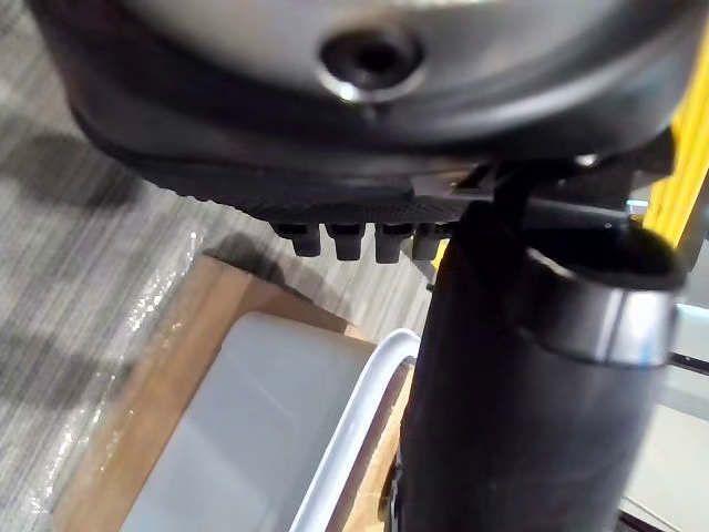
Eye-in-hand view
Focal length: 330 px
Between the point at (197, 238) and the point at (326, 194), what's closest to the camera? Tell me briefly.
The nearer one is the point at (326, 194).

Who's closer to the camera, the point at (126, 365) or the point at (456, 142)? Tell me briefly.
The point at (456, 142).

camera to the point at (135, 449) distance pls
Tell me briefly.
Somewhere near 583 mm.

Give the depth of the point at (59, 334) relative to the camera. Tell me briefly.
Somewhere near 544 mm.

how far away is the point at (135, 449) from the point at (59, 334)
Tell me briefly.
About 235 mm apart.

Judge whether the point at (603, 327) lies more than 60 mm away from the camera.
No

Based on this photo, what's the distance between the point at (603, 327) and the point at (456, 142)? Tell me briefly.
I'd say 32 mm.

